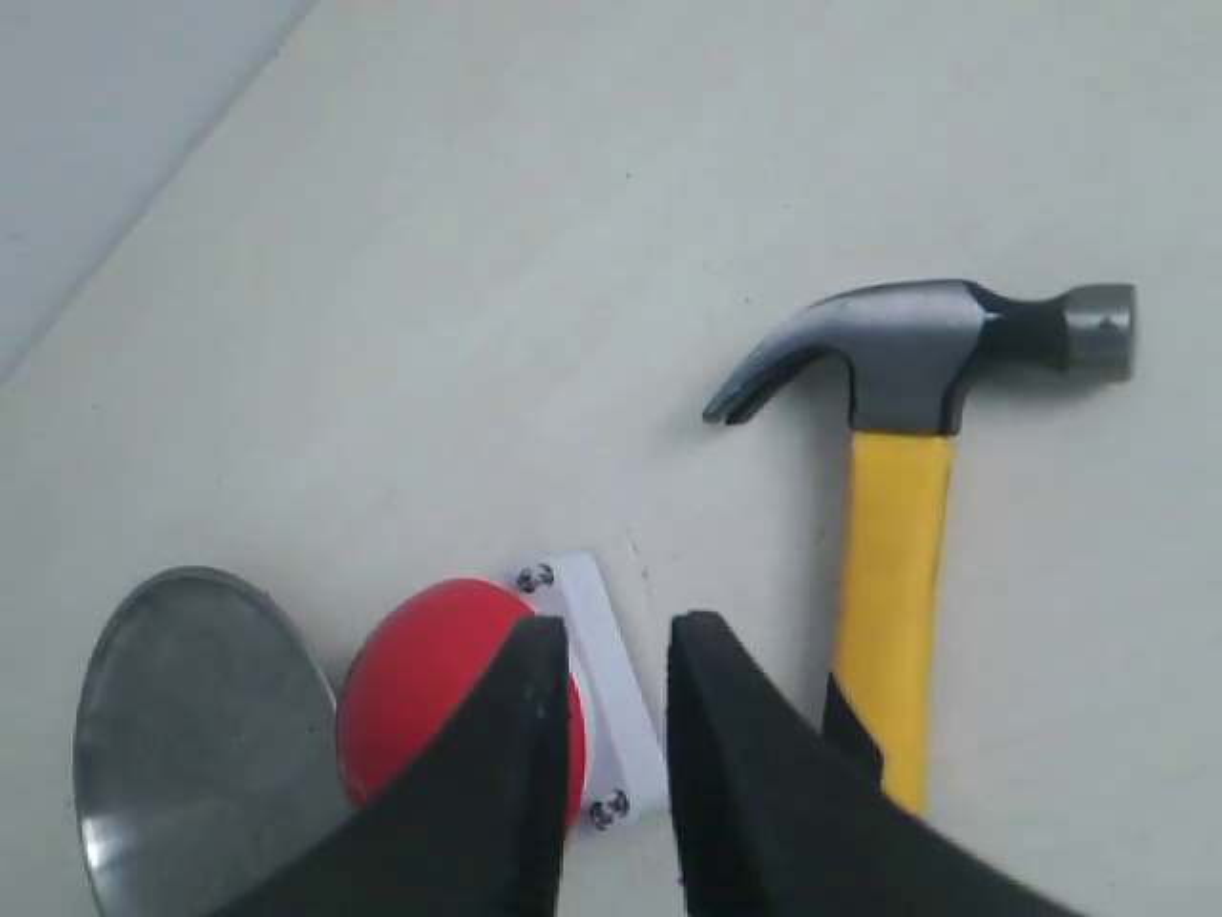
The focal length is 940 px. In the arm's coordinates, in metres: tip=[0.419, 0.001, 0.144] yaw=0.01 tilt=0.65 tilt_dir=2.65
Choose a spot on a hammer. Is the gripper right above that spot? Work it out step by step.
Hammer: pixel (913, 342)
Going straight down, the gripper lands at: (915, 532)
Error right in the image ≈ -0.003 m
Error up in the image ≈ 0.049 m
Image right, in the arm's axes = (cos(yaw), sin(yaw)) = (cos(0.01), sin(0.01)) = (1.000, 0.010)
Image up, in the arm's axes = (-sin(yaw), cos(yaw)) = (-0.010, 1.000)
Move = error right × image right + error up × image up = -0.003 × (1.000, 0.010) + 0.049 × (-0.010, 1.000) = (-0.003, 0.049) m
Target = tip + move = (0.419, 0.001) + (-0.003, 0.049) = (0.416, 0.050) m
Distance to move = √((-0.003)² + 0.049²) = 0.049 m
Lined up (within 0.02 m)? 0.049 ≥ 0.02, so no
